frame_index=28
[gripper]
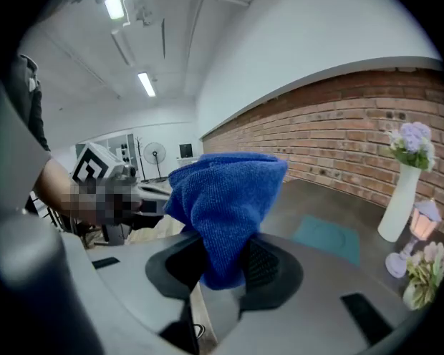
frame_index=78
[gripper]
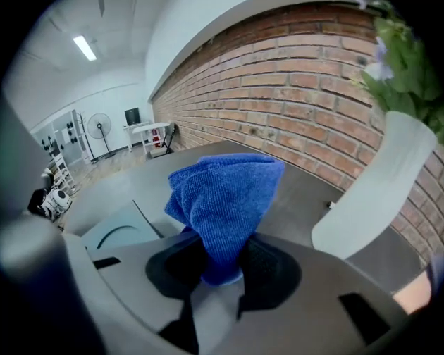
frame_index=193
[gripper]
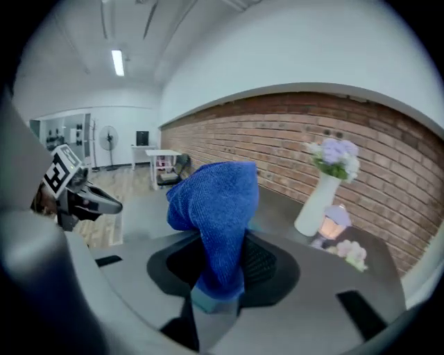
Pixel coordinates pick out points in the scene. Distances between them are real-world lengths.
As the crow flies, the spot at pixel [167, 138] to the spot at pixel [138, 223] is 299 centimeters.
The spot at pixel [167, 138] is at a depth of 264 centimeters.
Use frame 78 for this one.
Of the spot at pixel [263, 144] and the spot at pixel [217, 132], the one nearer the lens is the spot at pixel [263, 144].
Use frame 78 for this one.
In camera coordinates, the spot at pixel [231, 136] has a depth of 62 centimeters.
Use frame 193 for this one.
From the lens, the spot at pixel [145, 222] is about 29 centimeters away.
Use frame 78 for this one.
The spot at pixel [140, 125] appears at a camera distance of 263 centimeters.
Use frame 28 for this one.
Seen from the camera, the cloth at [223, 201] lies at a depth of 8 centimeters.
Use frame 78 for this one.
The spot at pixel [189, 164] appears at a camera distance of 38 centimeters.
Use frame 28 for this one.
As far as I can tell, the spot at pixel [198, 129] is 360 centimeters from the camera.
